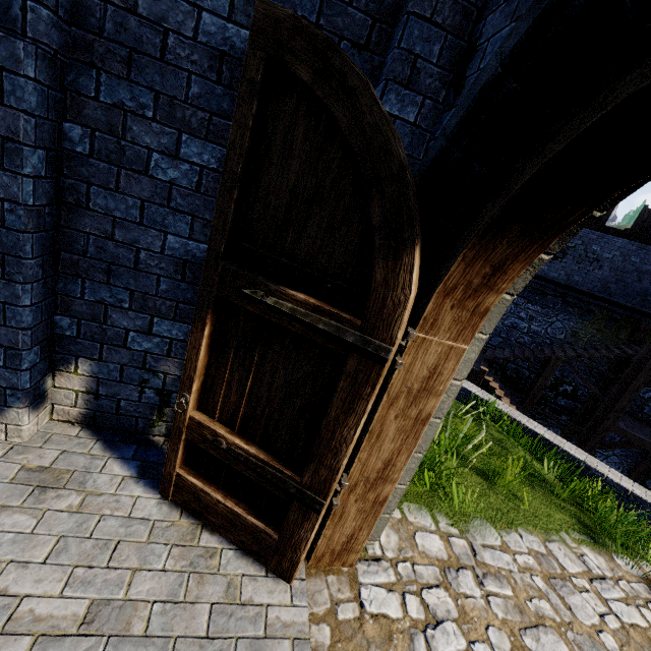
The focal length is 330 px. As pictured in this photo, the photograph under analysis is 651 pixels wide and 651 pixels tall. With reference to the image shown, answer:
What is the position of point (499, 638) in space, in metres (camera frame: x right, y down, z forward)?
(1.43, 2.56, 2.67)

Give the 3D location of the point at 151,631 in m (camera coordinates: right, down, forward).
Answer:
(-1.08, 1.90, 2.02)

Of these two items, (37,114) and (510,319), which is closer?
(37,114)

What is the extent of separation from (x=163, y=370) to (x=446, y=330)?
8.41 feet

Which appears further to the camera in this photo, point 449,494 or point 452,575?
point 449,494

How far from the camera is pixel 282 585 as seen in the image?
2.49 meters

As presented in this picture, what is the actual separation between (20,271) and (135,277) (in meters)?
0.71

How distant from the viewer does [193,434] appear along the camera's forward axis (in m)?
2.51

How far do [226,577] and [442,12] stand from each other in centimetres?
417

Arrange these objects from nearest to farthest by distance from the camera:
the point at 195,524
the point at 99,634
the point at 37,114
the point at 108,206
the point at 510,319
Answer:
the point at 99,634 < the point at 37,114 < the point at 108,206 < the point at 195,524 < the point at 510,319

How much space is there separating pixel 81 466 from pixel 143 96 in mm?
3017

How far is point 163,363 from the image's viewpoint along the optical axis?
3066 millimetres

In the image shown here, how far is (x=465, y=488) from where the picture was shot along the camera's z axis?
4.27m

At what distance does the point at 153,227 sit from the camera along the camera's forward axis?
8.56ft

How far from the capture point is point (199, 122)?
238 cm

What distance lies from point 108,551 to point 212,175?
2.87 m

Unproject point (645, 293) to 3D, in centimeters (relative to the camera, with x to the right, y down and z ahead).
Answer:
(1404, -141, 1429)

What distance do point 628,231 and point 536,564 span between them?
699 inches

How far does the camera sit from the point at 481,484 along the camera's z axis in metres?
4.45

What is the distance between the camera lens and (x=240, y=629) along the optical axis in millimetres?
2168

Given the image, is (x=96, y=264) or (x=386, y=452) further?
(x=96, y=264)

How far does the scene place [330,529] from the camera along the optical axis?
2.58 metres

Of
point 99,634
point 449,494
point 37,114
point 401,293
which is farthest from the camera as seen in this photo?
point 449,494
